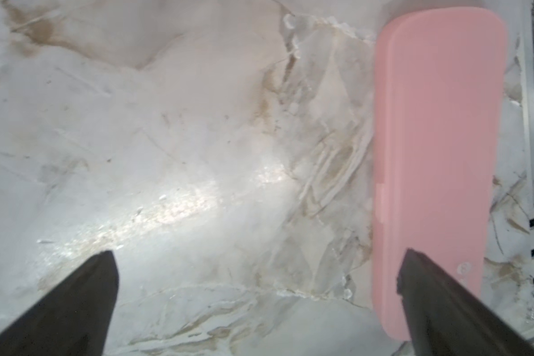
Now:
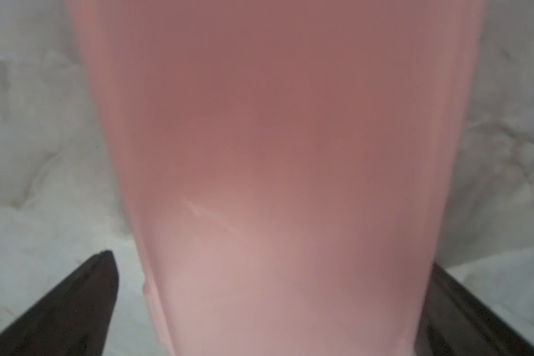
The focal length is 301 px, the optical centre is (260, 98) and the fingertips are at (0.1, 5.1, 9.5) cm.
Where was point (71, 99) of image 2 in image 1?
[205, 3]
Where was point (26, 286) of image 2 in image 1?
[113, 138]
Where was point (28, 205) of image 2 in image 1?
[147, 68]
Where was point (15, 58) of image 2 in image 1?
out of view
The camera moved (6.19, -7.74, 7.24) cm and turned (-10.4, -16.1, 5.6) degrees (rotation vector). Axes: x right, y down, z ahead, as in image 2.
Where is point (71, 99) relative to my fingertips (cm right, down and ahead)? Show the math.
In image 1: (205, 3)
Lens distortion: small
Without the rotation = (205, 3) rotated by (10.4, 16.1, -5.6) degrees = (277, -57)
Parallax in x = 277 - 71 = 206 px
Pixels from centre = 277 - 260 = 17 px
Depth = (focal length · move right - pixels from centre · move ahead) / parallax = (301 · 6.19 - 17 · 7.24) / 206 = (1863.19 - 123.08) / 206 = 1740.11 / 206 = 8.4 cm
Right of the camera = (x - centre x) · depth / focal length = (71 - 260) · 8.4 / 301 = -5.3 cm
Down from the camera = (y - centre y) · depth / focal length = (99 - 98) · 8.4 / 301 = 0.0 cm
Offset = (right, down, depth) - fingertips = (-5.3, 0.0, 8.4) - (0.1, 5.1, 9.5) = (-5.4, -5.1, -1.1) cm
Between the fingers? no
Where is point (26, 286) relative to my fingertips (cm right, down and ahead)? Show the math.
In image 1: (113, 138)
Lens distortion: small
Without the rotation = (113, 138) rotated by (10.4, 16.1, -5.6) degrees = (210, 91)
Parallax in y = 91 - 286 = -195 px
Pixels from centre = 91 - 98 = -7 px
Depth = (focal length · move down - pixels from centre · move ahead) / parallax = (301 · (-7.74) - (-7) · 7.24) / (-195) = (-2329.74 - (-50.68)) / (-195) = -2279.06 / (-195) = 11.7 cm
Right of the camera ≈ -9.1 cm
Down from the camera ≈ 6.9 cm
Offset = (right, down, depth) - fingertips = (-9.1, 6.9, 11.7) - (0.1, 5.1, 9.5) = (-9.2, 1.8, 2.2) cm
Between the fingers? no
